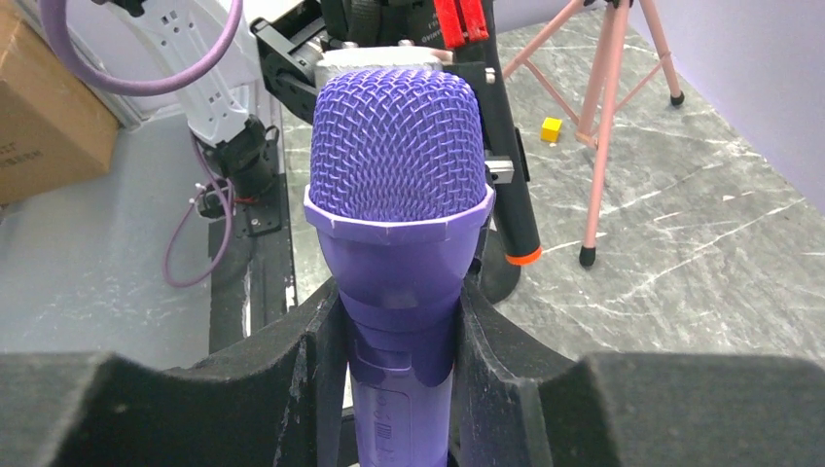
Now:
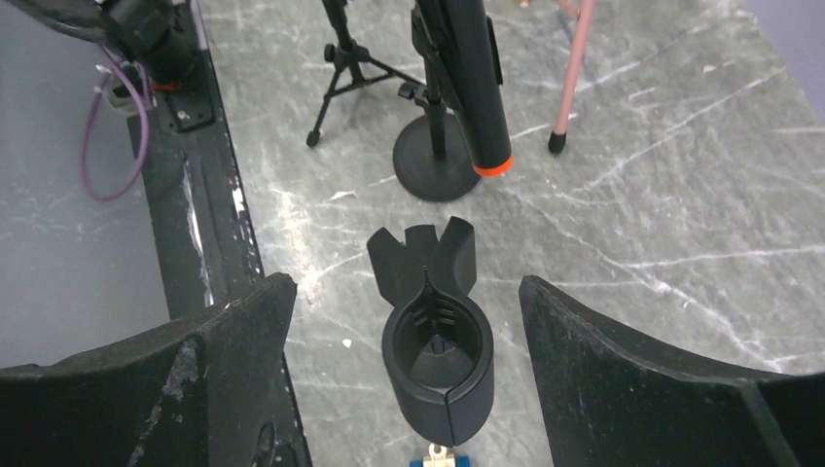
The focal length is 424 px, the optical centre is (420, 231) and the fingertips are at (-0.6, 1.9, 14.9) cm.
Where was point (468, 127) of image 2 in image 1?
[500, 218]
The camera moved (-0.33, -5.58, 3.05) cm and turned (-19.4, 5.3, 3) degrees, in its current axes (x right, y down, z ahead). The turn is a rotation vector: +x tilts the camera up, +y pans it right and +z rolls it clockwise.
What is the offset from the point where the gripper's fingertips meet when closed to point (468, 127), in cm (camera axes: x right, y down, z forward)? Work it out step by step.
Same point in image 1: (500, 218)
Lens distortion: small
Corrected for the turn = (500, 218) rotated by (19.4, -5.3, -3) degrees = (459, 65)
Disparity in y = 65 - 127 = -62 px
Pixels from centre = 65 - 231 = -166 px
Depth = (focal length × move down - pixels from centre × move ahead) / disparity = (424 × (-5.58) - (-166) × 3.05) / (-62) = (-2365.92 - (-506.3)) / (-62) = -1859.62 / (-62) = 30.0 cm
Right of the camera = (x - centre x) × depth / focal length = (468 - 420) × 30.0 / 424 = 3.4 cm
Down from the camera = (y - centre y) × depth / focal length = (127 - 231) × 30.0 / 424 = -7.4 cm
Offset = (right, down, depth) - fingertips = (3.4, -7.4, 30.0) - (-0.6, 1.9, 14.9) = (4.0, -9.3, 15.1) cm
Between the fingers? no
